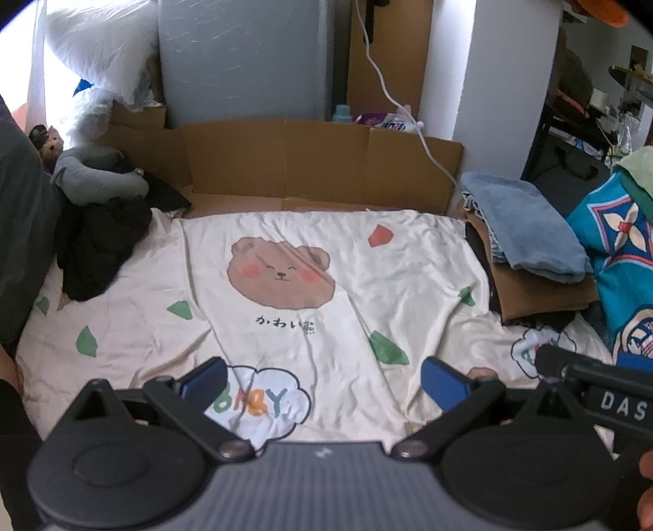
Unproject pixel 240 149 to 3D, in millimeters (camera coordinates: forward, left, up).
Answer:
(733, 230, 372)

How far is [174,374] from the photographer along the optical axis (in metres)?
0.416

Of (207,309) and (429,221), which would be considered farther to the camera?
(429,221)

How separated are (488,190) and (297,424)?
573 millimetres

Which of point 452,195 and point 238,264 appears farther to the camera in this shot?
point 452,195

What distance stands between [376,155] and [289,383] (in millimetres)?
571

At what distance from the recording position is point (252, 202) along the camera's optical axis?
2.604 feet

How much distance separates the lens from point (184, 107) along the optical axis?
0.663 m

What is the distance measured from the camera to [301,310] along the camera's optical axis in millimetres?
524

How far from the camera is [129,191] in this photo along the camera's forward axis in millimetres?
599

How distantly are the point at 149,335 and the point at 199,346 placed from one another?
0.101 metres

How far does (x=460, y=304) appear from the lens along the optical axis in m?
0.542

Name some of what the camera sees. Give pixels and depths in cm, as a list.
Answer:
- cream shirt [286,294]: 54.5 cm
- bed sheet [122,351]: 42.3 cm

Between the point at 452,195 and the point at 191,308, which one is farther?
the point at 452,195

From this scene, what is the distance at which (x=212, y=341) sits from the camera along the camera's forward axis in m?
0.462

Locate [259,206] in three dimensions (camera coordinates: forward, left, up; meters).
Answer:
(0.778, 0.177, 0.215)

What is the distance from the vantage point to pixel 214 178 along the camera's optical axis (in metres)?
0.804

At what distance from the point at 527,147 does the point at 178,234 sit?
3.004ft
